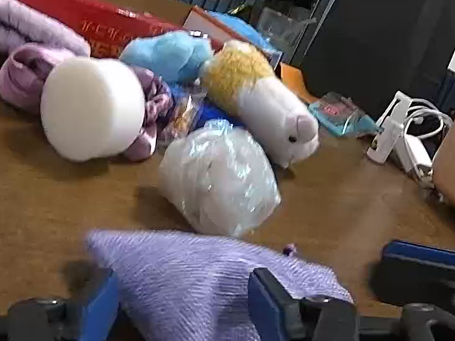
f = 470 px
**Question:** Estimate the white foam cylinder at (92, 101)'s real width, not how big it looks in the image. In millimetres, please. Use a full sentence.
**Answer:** To grasp the white foam cylinder at (92, 101), the gripper must open about 61 mm.

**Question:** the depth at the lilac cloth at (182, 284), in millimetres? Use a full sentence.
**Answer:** In this image, the depth of the lilac cloth at (182, 284) is roughly 151 mm.

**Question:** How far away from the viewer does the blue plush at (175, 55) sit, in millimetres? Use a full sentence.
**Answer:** The blue plush at (175, 55) lies at roughly 370 mm from the camera.

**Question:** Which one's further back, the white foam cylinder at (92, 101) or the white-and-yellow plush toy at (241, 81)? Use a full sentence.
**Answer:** Of the white foam cylinder at (92, 101) and the white-and-yellow plush toy at (241, 81), the one sitting further away is the white-and-yellow plush toy.

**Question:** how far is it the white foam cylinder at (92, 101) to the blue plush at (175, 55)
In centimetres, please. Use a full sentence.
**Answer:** Taking depth into account, the white foam cylinder at (92, 101) and the blue plush at (175, 55) are 13.5 cm apart.

